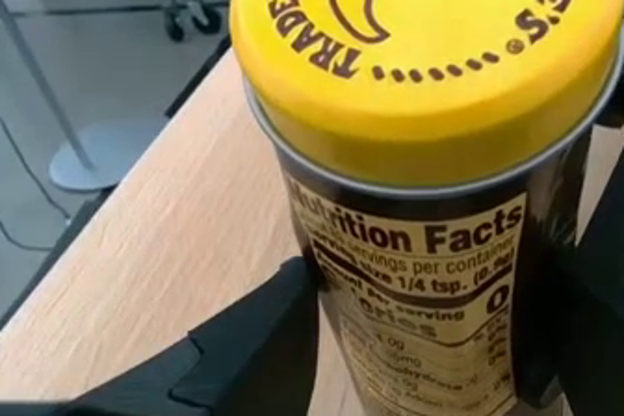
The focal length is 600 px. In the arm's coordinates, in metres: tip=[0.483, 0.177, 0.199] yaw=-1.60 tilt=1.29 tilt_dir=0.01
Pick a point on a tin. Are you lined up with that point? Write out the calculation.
Tin: pixel (426, 212)
Where the gripper would land, going straight down: (441, 286)
Error right in the image ≈ 0.000 m
Error up in the image ≈ -0.022 m (measured parallel to the ground, though from here the point appears above the landing spot)
Image right, in the arm's axes = (cos(yaw), sin(yaw)) = (cos(-1.60), sin(-1.60)) = (-0.029, -1.000)
Image up, in the arm's axes = (-sin(yaw), cos(yaw)) = (1.000, -0.029)
Move = error right * image right + error up * image up = 0.000 * (-0.029, -1.000) + (-0.022) * (1.000, -0.029) = (-0.022, 0.001) m
Goal = tip + move = (0.483, 0.177) + (-0.022, 0.001) = (0.461, 0.178) m
Length of the move = sqrt((-0.022)^2 + 0.001^2) = 0.022 m
Lined up (within 0.02 m)? 0.022 >= 0.02, so no
